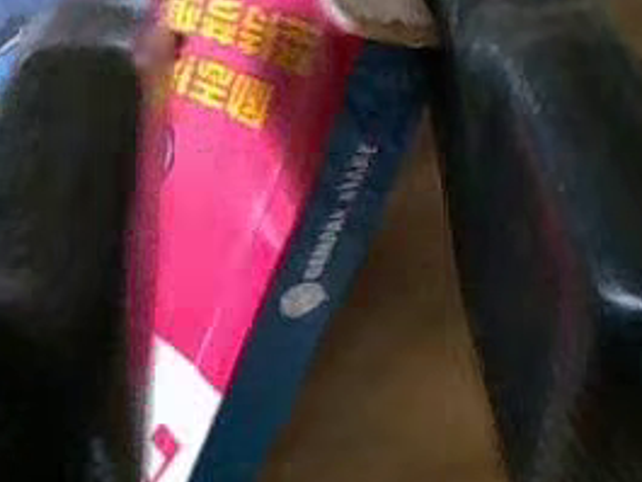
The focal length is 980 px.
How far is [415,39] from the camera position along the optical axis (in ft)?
0.318

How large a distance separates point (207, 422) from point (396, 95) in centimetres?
4.4

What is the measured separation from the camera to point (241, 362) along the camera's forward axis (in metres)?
0.110

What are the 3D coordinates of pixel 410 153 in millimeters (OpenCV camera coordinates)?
(10, -10, 107)

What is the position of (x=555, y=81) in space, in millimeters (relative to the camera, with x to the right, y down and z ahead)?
(19, -13, 77)

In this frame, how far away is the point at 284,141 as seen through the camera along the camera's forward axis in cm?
10.3

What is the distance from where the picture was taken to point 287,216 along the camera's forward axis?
0.102 meters

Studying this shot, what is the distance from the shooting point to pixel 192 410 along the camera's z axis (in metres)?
0.116

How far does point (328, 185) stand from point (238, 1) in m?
0.026

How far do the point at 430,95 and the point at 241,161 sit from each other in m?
0.022

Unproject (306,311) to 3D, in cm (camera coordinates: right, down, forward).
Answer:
(-0.2, 0.7, 10.8)

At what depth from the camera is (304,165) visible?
3.99 inches

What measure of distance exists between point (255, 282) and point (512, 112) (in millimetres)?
38

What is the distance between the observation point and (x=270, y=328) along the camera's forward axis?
0.108 meters

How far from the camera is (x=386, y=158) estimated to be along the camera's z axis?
0.104m

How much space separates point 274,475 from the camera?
116 millimetres
